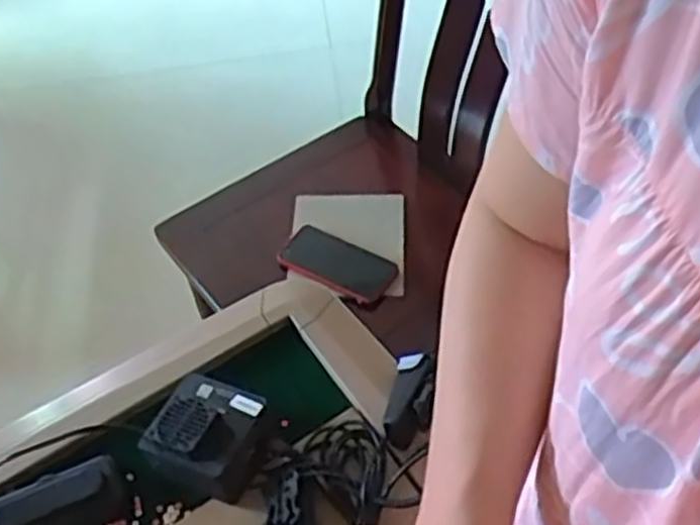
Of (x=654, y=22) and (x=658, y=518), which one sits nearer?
(x=654, y=22)

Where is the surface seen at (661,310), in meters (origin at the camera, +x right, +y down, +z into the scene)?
(0.112, 0.017, 0.283)

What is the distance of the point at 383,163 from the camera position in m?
1.285

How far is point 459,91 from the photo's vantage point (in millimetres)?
1112

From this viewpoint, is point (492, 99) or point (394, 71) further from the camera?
point (394, 71)

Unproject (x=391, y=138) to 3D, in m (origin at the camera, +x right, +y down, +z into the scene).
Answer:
(0.068, -0.202, 1.302)

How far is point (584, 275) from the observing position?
0.319m

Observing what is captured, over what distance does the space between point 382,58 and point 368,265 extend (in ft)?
1.152

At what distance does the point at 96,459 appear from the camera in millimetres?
628

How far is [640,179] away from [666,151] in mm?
17

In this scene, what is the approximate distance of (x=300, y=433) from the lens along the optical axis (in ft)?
2.086

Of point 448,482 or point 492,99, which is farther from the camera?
point 492,99

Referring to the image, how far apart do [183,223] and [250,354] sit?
551 mm

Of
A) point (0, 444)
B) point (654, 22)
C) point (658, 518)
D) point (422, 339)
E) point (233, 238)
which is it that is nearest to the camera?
point (654, 22)

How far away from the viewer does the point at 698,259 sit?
0.267 m

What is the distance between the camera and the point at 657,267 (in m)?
0.282

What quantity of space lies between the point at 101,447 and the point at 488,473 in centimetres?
36.2

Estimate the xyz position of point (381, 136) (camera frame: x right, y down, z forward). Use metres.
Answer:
(0.051, -0.205, 1.303)

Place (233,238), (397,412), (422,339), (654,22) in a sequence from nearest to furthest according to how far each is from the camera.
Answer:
(654,22) → (397,412) → (422,339) → (233,238)

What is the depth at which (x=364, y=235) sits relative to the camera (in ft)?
3.848

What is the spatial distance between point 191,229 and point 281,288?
49.5 centimetres

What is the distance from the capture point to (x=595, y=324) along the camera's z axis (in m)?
0.311

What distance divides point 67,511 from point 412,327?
55.6 centimetres
